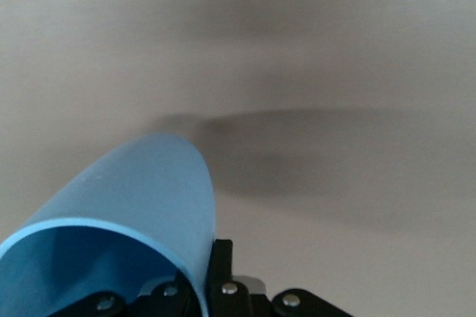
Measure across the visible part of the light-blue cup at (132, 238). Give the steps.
Physical size ≈ 6.6 cm
Endpoints: (18, 230), (211, 245)
Apparent size = √((211 − 18)² + (245 − 230)²) = 194 px
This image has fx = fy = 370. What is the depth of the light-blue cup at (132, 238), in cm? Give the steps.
Depth = focal length × physical size ÷ apparent size = 370 × 6.6 ÷ 194 = 12.6 cm
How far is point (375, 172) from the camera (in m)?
0.223
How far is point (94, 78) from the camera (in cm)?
25.3
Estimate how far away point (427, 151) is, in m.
0.211
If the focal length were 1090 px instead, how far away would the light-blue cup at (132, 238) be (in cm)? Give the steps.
Depth = focal length × physical size ÷ apparent size = 1090 × 6.6 ÷ 194 = 37.1 cm
